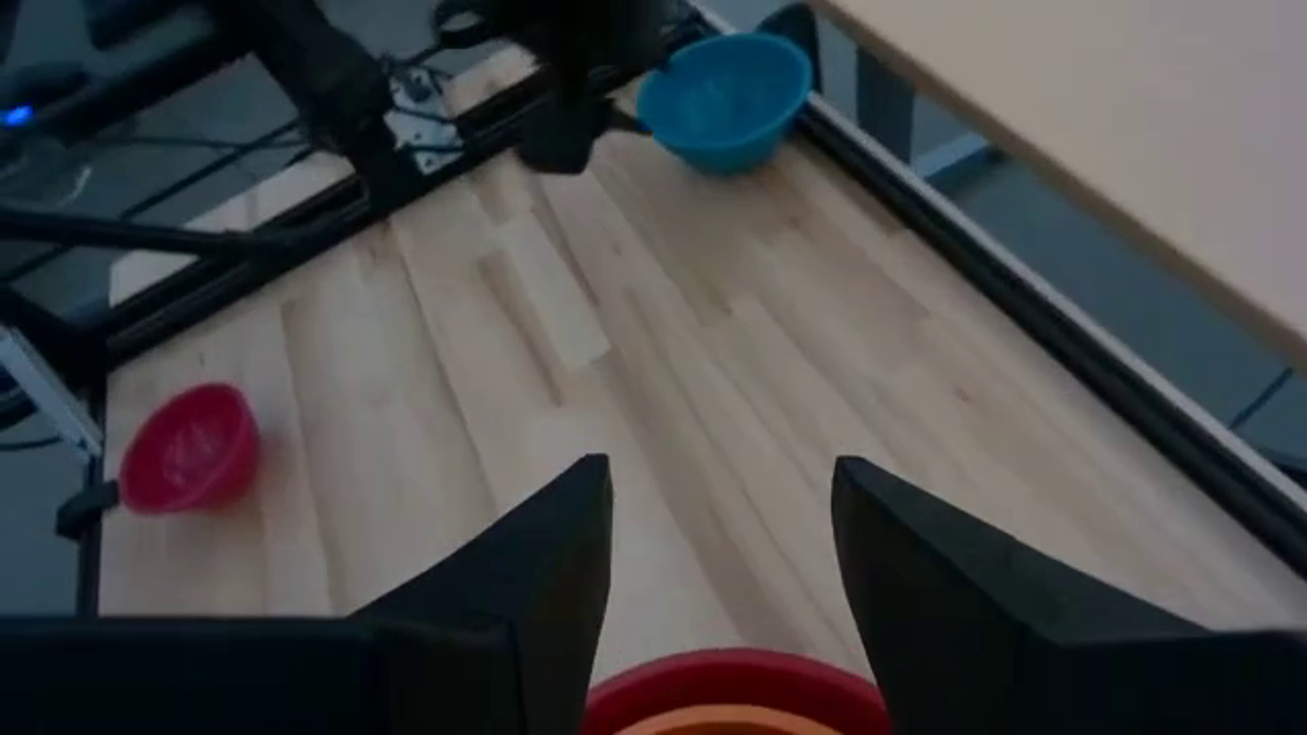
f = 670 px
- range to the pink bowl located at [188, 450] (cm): 58
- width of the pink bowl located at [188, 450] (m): 0.11
